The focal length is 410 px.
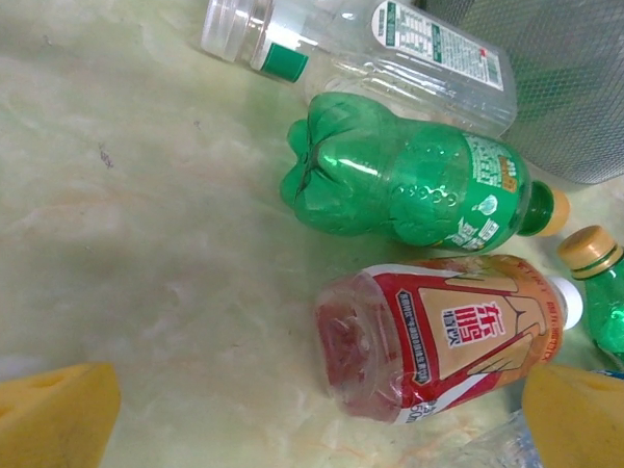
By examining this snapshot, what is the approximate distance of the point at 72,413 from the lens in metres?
0.077

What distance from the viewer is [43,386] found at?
0.075 meters

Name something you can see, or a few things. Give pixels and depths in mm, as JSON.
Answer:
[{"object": "bin wall", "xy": [575, 76], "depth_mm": 219}]

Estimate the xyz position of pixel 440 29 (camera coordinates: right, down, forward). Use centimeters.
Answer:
(6.6, -10.5, 20.7)

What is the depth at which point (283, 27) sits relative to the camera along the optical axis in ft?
0.606

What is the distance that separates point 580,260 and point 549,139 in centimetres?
7.7

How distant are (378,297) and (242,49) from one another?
130mm

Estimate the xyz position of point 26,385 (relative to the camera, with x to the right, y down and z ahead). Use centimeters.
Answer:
(-5.2, 2.8, 7.5)

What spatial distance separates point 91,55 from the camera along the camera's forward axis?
0.615 feet

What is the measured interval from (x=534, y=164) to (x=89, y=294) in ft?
0.897

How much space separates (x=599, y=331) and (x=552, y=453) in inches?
8.21

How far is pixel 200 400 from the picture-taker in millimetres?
156

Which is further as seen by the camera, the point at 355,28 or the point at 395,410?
the point at 355,28

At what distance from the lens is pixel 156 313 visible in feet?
0.527

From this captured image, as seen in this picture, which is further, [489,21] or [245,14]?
[489,21]

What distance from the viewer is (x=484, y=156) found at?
0.182m

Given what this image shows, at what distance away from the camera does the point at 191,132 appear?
0.640 ft

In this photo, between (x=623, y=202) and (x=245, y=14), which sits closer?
(x=245, y=14)
